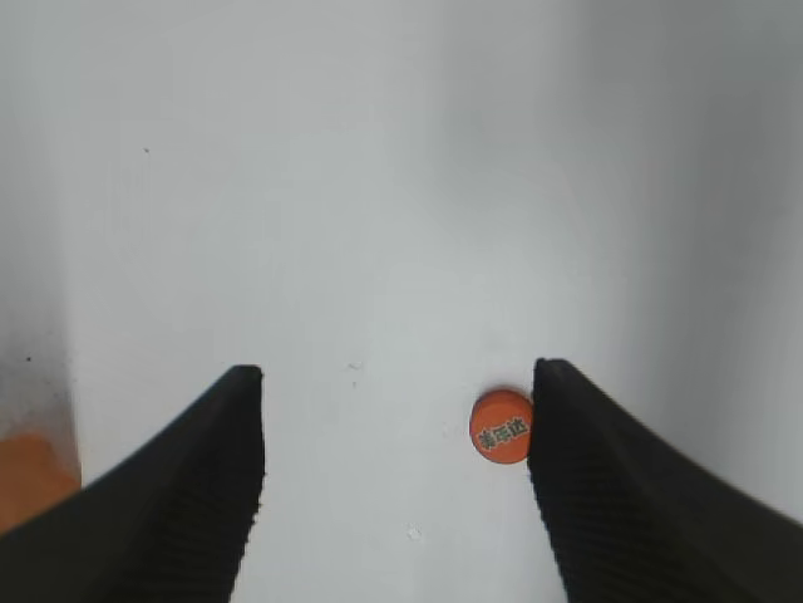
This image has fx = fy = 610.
How far away is the cap at (501, 429) from the hand's fingertips?
[1] 155.0 cm
[2] 16.2 cm
[3] 73.0 cm
[4] 34.4 cm
[2]
Tell me the sideways distance I'd have to cover to line up with the bottle at (28, 483).
[1] right 18.4 cm
[2] left 18.4 cm
[2]
Camera-to-bottle at (28, 483) range?
[1] 12.1 cm
[2] 19.4 cm
[3] 31.2 cm
[3]
